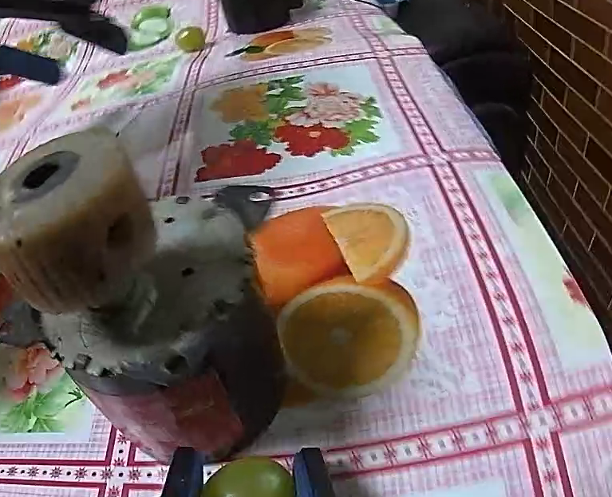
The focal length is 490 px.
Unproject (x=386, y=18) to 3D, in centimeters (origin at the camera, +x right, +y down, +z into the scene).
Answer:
(7.0, -19.3, 37.5)

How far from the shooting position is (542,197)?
103.3cm

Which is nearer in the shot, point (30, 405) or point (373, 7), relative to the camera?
point (30, 405)

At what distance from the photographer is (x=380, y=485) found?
117mm

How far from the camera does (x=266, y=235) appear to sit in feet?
0.647

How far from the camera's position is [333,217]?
195mm

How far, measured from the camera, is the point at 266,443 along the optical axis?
13.3cm

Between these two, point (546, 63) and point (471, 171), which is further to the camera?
point (546, 63)

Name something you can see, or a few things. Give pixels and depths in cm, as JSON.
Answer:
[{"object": "grimy old motor", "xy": [144, 298], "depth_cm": 10.5}]

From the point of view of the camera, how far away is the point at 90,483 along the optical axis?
0.416 ft

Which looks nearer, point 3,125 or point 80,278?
point 80,278

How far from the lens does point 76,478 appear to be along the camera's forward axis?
0.128 metres

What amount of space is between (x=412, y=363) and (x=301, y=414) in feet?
0.119

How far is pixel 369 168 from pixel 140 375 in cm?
14.8

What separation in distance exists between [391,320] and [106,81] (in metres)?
0.327

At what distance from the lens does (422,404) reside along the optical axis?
0.426 ft

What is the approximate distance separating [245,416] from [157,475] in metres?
0.035

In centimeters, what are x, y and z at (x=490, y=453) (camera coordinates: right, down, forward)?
(5.0, 5.1, 11.5)
